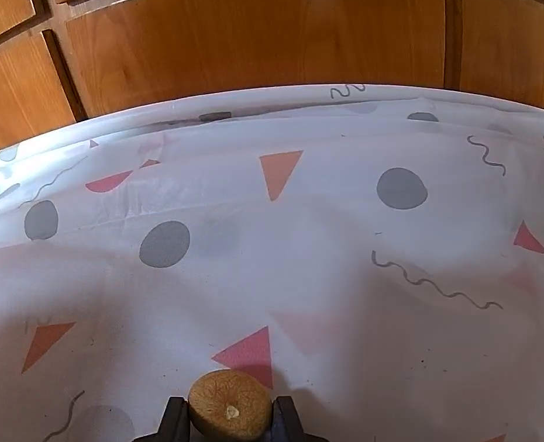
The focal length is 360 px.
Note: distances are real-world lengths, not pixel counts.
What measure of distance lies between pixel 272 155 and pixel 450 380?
0.155m

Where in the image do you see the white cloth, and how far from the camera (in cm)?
(354, 282), 15.8 cm

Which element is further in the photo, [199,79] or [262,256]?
[199,79]

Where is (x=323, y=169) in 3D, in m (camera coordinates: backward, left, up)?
(-0.213, -0.031, 0.031)

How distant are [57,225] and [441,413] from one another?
0.789ft

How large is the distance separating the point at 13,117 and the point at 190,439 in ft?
1.322

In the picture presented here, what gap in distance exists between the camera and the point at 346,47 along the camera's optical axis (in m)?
0.317

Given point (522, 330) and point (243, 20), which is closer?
point (522, 330)

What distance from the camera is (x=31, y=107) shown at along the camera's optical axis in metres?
0.326

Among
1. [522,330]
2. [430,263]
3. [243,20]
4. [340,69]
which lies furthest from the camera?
[340,69]

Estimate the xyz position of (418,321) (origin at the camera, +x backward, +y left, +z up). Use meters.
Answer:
(-0.139, -0.063, -0.039)

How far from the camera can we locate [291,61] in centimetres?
32.6

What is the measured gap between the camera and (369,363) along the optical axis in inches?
4.92

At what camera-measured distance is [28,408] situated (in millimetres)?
113

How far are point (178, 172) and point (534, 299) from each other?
8.36 inches

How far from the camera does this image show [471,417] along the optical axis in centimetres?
10.1

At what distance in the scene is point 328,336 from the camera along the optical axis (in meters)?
0.137

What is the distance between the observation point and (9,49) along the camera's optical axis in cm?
28.3

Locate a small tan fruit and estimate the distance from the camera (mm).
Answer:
(230, 411), 100 mm
